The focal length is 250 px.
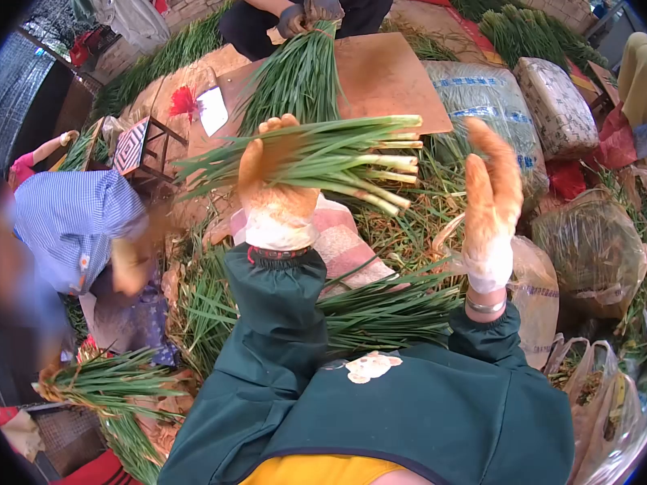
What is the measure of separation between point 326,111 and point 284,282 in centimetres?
42.4

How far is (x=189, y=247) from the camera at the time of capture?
990mm

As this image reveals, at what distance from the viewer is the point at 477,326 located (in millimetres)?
266

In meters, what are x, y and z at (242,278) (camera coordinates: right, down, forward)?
(-0.080, 0.035, 0.234)

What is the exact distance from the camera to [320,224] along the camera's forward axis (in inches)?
16.53

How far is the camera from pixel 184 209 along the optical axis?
1.026 metres

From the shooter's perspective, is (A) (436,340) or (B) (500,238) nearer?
(B) (500,238)

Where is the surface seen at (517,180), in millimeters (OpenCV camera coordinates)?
(185, -59, 179)

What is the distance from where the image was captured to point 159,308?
74.5 centimetres

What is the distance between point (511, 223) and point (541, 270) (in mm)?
444

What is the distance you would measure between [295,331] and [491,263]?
0.226 metres

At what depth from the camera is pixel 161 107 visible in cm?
118.0

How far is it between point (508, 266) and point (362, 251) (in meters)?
0.261

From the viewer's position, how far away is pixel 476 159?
180mm

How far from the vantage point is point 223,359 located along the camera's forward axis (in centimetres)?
28.8

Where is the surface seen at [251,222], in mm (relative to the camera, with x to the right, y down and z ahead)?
(-70, -20, 235)

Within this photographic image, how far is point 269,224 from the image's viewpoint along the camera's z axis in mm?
234

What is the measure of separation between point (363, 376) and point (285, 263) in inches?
5.93

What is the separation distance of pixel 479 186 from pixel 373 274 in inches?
10.48
